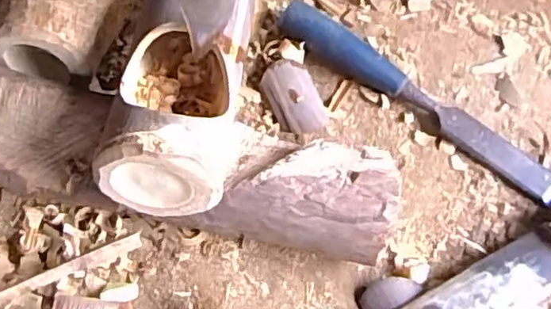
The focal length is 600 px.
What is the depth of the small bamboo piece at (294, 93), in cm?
43.3
